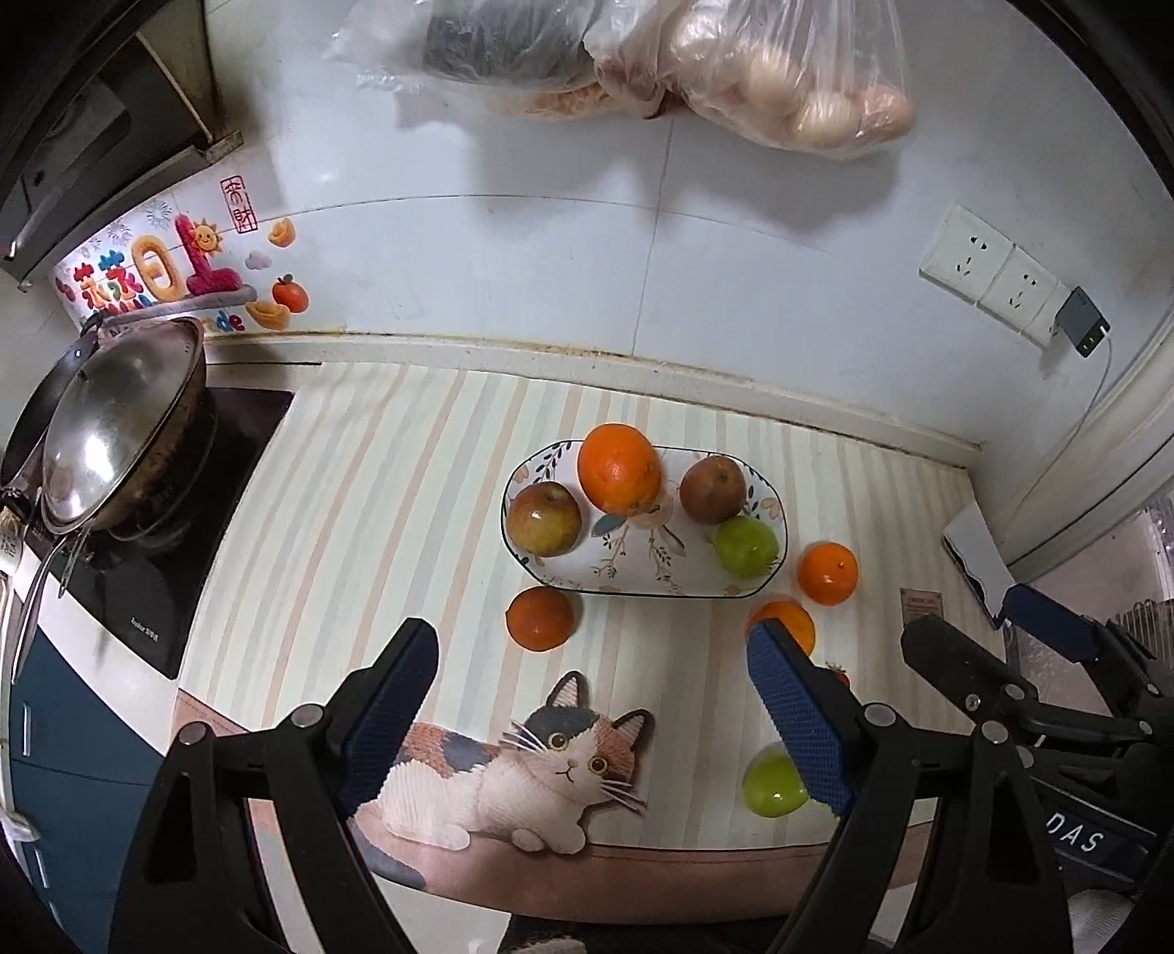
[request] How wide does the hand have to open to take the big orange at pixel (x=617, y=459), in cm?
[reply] 7.3
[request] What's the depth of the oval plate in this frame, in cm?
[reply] 42.1
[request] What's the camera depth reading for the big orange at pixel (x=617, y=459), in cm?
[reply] 38.5
